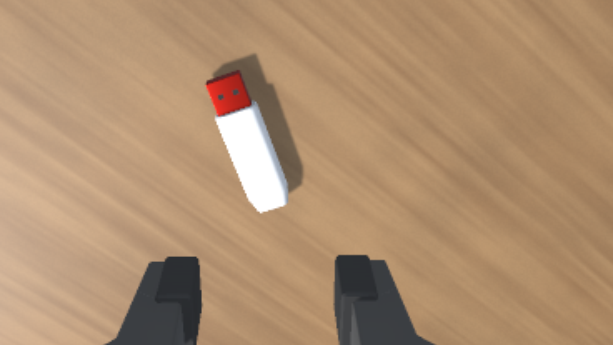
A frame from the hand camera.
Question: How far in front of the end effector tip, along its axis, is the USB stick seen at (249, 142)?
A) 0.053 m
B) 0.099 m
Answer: B

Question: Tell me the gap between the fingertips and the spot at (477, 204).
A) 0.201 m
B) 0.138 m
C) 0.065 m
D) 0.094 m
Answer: B

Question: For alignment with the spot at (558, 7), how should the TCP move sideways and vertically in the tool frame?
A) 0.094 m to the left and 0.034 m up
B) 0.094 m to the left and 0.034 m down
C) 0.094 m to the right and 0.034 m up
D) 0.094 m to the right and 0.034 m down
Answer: C

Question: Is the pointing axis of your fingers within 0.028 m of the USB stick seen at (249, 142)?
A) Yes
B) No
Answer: A

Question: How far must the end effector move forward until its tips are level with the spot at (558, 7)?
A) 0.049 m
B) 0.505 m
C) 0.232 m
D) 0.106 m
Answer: D

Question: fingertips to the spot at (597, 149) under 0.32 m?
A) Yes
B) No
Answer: A

